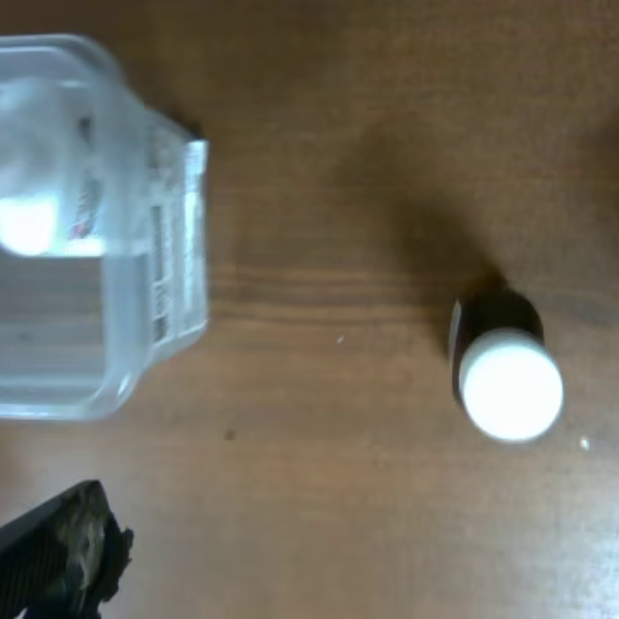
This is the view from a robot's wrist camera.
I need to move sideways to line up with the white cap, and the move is 4.4 centimetres to the right.
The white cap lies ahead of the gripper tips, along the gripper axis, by 6.9 centimetres.
